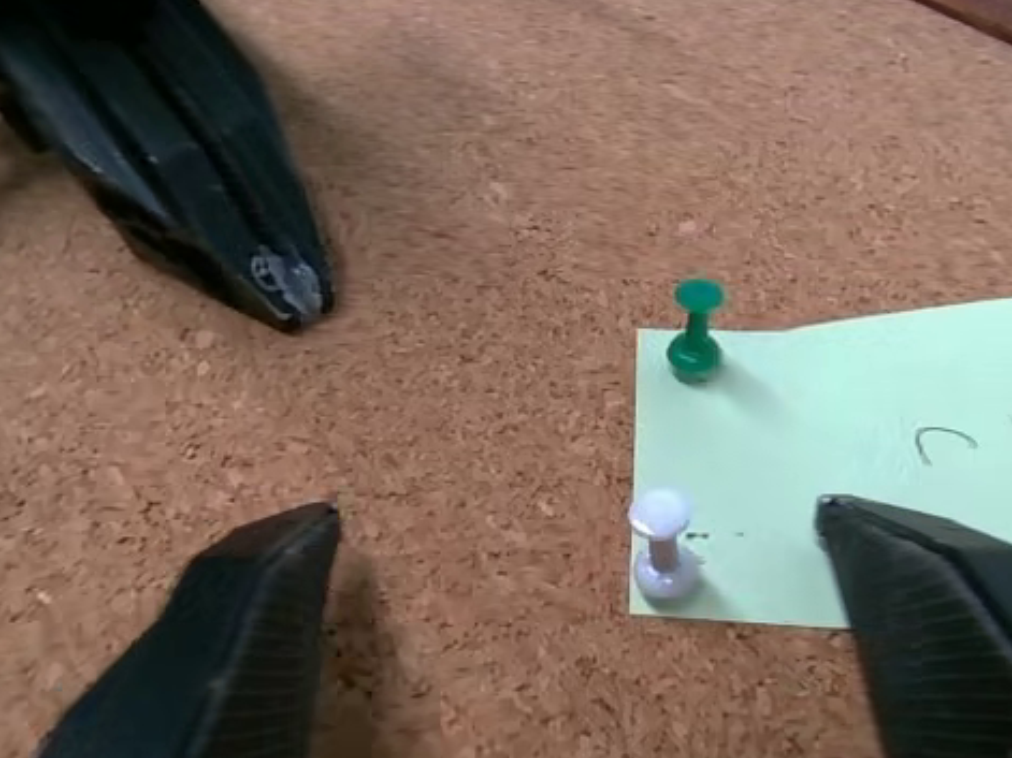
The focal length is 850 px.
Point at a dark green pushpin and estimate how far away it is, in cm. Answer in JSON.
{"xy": [692, 355], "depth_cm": 12.3}
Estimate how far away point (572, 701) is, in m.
0.097
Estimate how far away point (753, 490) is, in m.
0.113
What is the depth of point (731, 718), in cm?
9.5
